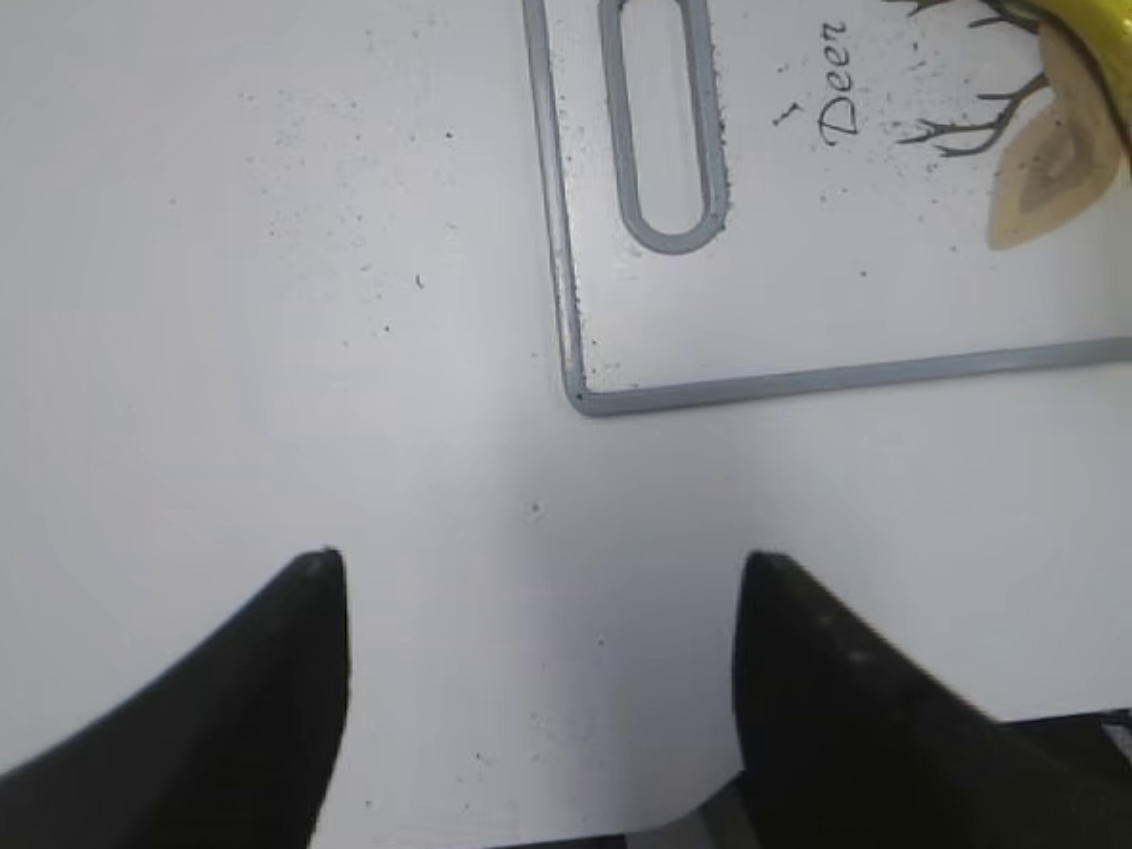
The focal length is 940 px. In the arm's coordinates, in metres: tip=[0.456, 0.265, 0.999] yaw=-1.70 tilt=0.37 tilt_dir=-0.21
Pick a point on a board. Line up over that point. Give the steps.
Board: at (828, 252)
Going straight down, the gripper lands at: (512, 463)
Error right in the picture: about 0.117 m
Error up in the picture: about 0.081 m
Picture right, in the arm's axes = (cos(yaw), sin(yaw)) = (cos(-1.70), sin(-1.70)) = (-0.129, -0.992)
Picture up, in the arm's axes = (-sin(yaw), cos(yaw)) = (0.992, -0.129)
Move = error right * picture right + error up * picture up = 0.117 * (-0.129, -0.992) + 0.081 * (0.992, -0.129) = (0.065, -0.127) m
Target = tip + move = (0.456, 0.265) + (0.065, -0.127) = (0.521, 0.138) m
Distance to move = sqrt(0.065^2 + (-0.127)^2) = 0.143 m
Lined up to begin with (within 0.02 m)? 0.143 >= 0.02, so no
